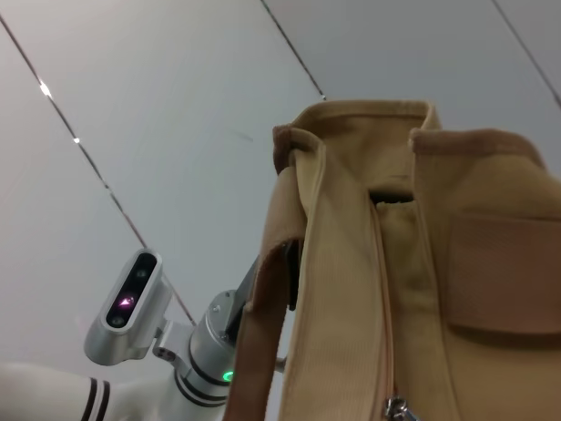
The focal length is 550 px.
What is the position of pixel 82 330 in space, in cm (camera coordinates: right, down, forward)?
(-27.5, 16.7, 77.7)

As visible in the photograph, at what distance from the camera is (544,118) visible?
0.710 meters

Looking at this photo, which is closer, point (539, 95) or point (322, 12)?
point (539, 95)

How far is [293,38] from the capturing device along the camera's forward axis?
98.7 centimetres

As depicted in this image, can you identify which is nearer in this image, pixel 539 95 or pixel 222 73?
pixel 539 95

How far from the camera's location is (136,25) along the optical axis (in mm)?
905

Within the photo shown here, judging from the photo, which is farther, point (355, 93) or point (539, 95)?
point (355, 93)

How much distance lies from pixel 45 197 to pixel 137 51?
10.88 inches

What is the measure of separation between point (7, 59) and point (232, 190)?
381 mm

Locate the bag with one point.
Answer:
(419, 292)

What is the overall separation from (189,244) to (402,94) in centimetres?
40.8

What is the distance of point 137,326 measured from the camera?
0.374 meters

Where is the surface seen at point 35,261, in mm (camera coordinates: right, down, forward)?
(-338, 70, 775)

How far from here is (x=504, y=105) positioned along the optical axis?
745 millimetres

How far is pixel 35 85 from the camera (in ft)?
2.721

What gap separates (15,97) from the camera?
81.4 cm

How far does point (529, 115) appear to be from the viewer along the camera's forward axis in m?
0.723

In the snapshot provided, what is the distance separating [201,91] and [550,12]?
528 millimetres
